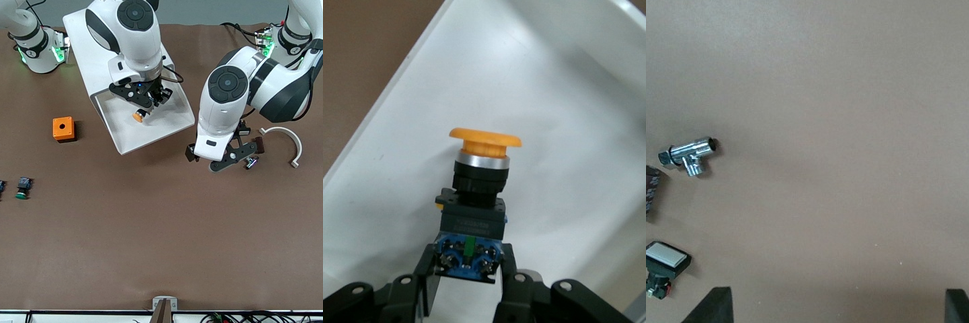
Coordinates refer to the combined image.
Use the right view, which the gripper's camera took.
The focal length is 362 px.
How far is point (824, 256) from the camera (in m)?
0.418
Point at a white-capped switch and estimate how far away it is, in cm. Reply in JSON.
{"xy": [662, 258], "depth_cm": 40.4}
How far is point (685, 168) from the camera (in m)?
0.411
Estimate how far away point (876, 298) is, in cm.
42.2
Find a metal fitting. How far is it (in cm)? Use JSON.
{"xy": [691, 154], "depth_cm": 39.1}
